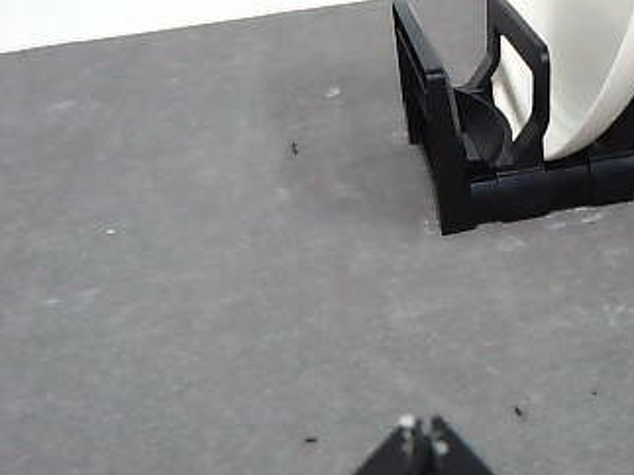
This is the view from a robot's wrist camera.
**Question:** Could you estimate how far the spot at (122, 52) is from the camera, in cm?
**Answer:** About 71.6cm from the camera.

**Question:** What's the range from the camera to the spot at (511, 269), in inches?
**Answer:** Close to 14.8in.

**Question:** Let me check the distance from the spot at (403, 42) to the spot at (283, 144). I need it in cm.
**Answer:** The distance is about 10.7cm.

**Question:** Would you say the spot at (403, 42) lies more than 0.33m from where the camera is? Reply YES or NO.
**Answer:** YES

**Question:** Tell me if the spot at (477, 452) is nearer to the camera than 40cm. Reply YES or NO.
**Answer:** YES

